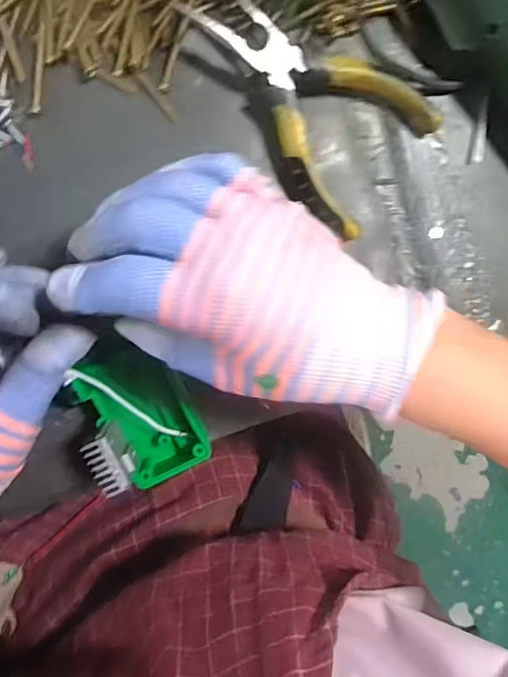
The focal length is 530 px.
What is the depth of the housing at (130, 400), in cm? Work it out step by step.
Endpoints: (97, 323), (174, 476)
Actual span ≈ 9.7 cm
Apparent span = √((174 - 97)² + (476 - 323)²) = 171 px
Distance = focal length · actual span / apparent span = 530 · 9.7 / 171 = 30.1 cm
